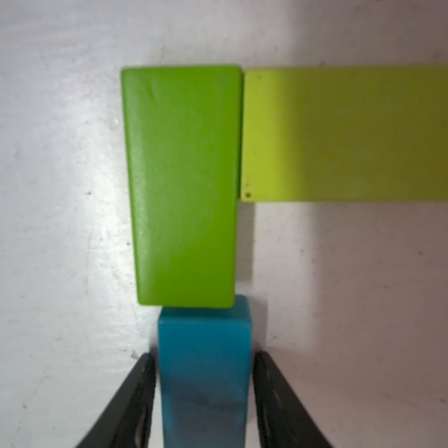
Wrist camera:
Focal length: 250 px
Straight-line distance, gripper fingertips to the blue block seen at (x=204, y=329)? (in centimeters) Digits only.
3

